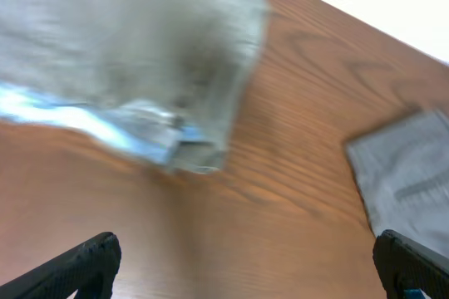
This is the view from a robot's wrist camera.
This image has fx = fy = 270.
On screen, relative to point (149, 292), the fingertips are higher.
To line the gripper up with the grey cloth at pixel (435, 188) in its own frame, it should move 11 inches right and 6 inches down.
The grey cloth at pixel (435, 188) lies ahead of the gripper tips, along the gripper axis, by 10 inches.
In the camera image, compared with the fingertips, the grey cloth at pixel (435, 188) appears higher.
